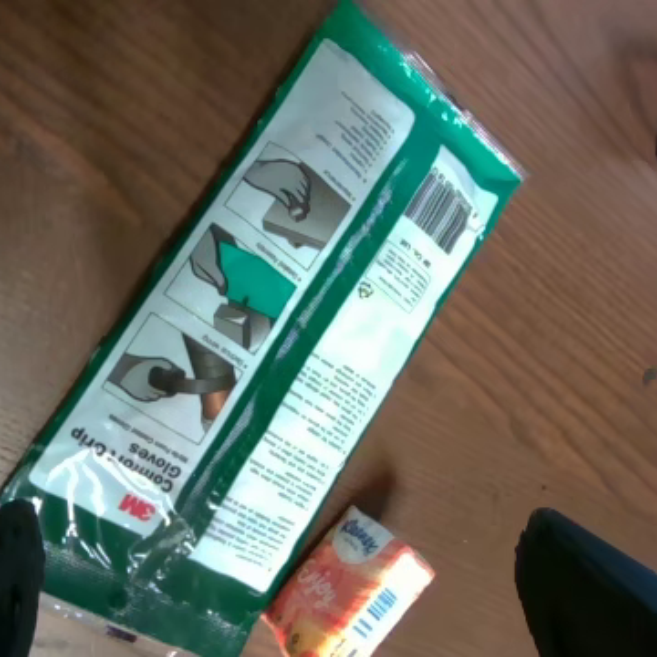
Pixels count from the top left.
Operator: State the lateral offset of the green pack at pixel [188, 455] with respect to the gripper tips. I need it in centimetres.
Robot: 4.2 to the left
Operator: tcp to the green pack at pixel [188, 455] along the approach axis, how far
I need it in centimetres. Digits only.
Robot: 14.4
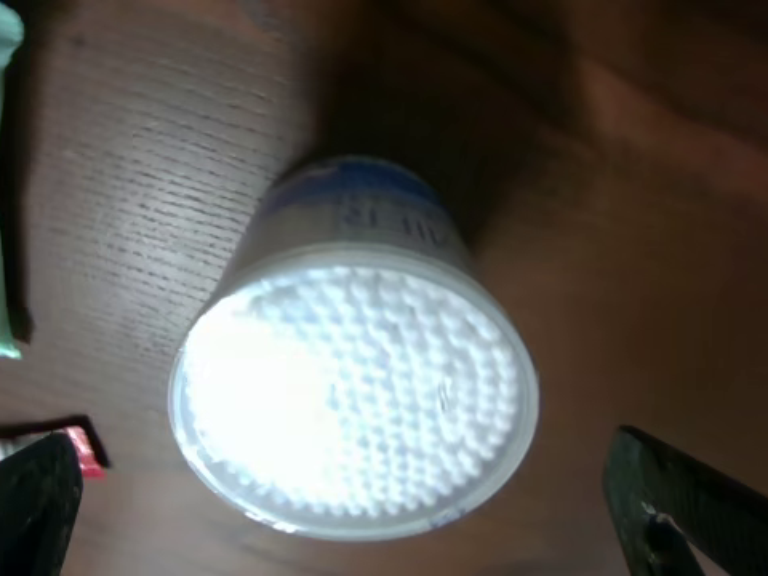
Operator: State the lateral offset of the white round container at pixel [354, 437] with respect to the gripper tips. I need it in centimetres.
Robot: 0.5 to the right
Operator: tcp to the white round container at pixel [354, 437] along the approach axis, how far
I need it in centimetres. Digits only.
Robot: 2.0
